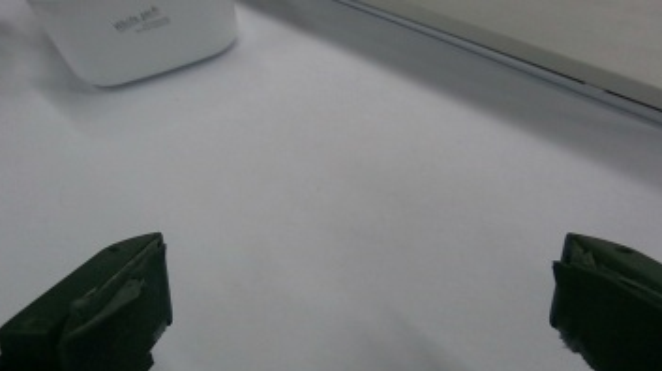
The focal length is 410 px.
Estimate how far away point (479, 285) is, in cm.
15.0
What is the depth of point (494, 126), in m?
0.20
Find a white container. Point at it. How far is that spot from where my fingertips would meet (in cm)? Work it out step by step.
Where the fingertips would meet: pixel (356, 248), depth ≈ 11.2 cm
White container: pixel (137, 32), depth ≈ 22.2 cm
Ahead = object depth - fingertip depth = 22.2 - 11.2 = 11.0 cm
Right of the fingertips ≈ -11.1 cm
Down from the fingertips ≈ -11.2 cm
Straight-line distance = √(ahead² + right² + down²) = √(11.0² + (-11.1)² + (-11.2)²) = 19.2 cm
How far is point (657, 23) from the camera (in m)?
0.22
